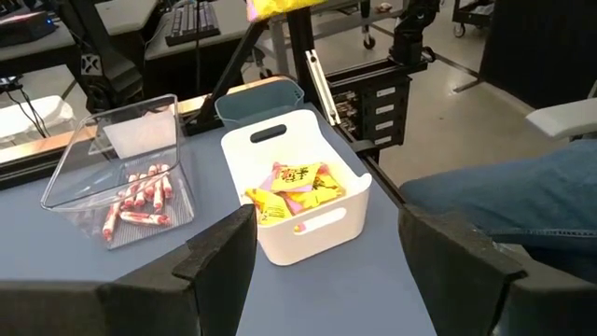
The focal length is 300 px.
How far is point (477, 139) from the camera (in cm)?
174.6
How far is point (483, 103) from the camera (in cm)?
202.5
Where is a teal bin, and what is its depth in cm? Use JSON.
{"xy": [257, 103], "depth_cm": 58.9}
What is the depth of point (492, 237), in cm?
63.8
